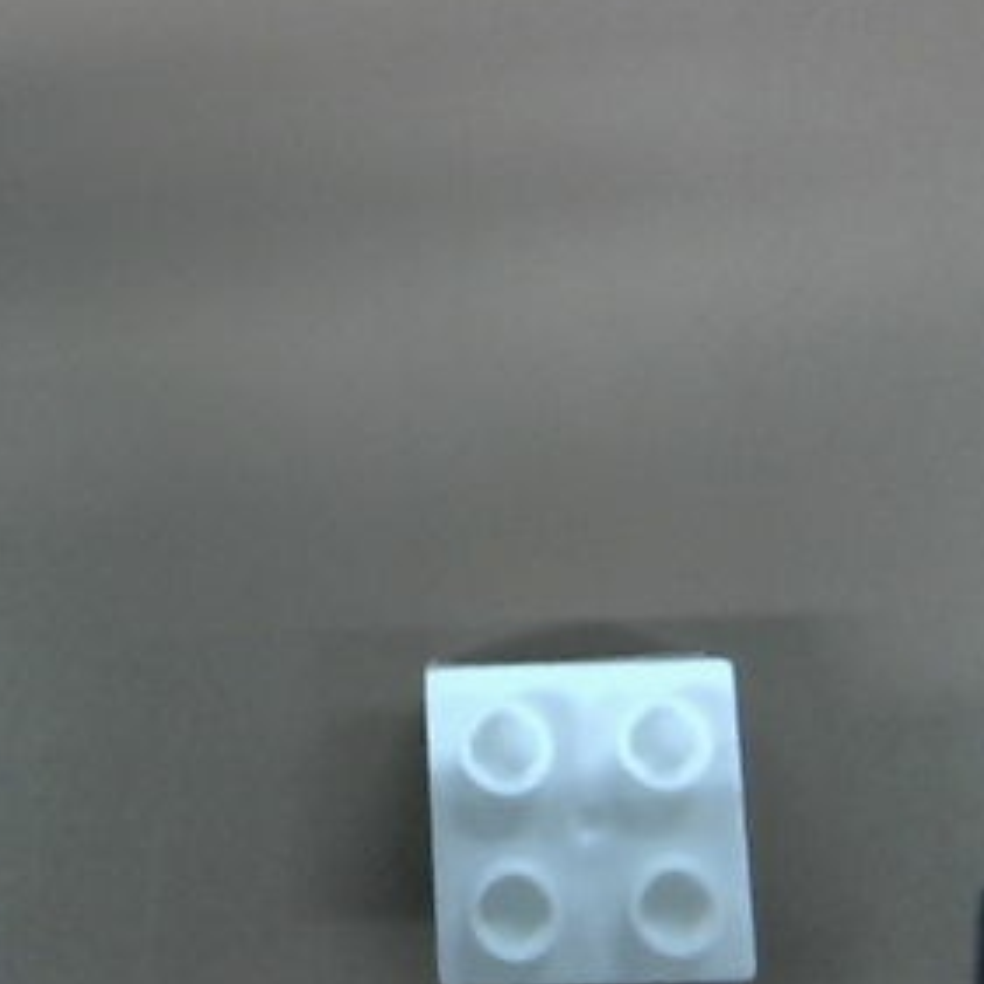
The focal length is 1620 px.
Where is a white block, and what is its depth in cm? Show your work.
Pixel: (590, 824)
Edges: (434, 831), (742, 817)
Apparent size = sqrt((742 - 434)**2 + (831 - 817)**2) = 308 px
Actual size ~ 3.1 cm
Depth = focal length * actual size / apparent size = 1620 * 3.1 / 308 = 16.3 cm
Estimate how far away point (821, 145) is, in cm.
19.5
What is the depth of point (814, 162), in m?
0.20
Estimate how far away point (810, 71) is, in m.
0.20
